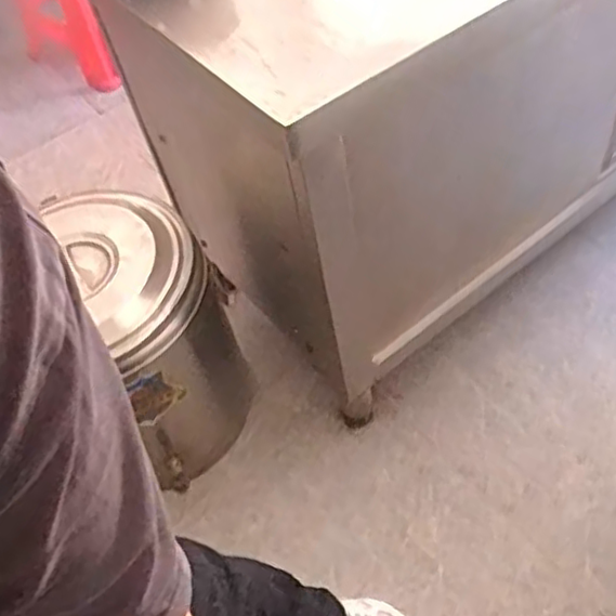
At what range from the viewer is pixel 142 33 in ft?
3.355

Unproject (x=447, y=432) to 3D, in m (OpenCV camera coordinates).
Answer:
(0.263, 0.232, 1.317)

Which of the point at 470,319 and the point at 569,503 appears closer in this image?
the point at 569,503

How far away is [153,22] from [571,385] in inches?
38.61

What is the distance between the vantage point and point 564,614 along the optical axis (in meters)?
1.124

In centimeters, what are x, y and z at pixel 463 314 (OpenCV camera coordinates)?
(31.7, 1.3, 141.2)

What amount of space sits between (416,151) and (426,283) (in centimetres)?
34.3

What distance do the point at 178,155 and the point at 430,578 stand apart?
2.734 ft

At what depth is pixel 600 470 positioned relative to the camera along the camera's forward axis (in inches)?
50.05

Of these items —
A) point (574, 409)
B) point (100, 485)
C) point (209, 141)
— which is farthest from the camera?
point (574, 409)

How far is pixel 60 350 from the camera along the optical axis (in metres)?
0.250

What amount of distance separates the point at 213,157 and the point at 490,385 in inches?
26.45

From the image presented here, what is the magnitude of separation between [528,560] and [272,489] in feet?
1.516

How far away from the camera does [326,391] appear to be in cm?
144.0

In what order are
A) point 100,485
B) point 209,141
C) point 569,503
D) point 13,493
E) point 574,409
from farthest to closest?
point 574,409 > point 569,503 > point 209,141 > point 100,485 > point 13,493

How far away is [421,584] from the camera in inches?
46.88

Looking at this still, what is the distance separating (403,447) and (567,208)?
0.579 m

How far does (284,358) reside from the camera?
4.958ft

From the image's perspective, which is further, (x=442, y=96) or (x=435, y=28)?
(x=435, y=28)

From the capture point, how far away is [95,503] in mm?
291

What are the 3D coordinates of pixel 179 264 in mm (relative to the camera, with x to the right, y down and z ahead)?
(-207, -71, 1177)

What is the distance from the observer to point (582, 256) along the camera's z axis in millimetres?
1504

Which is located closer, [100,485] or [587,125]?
[100,485]
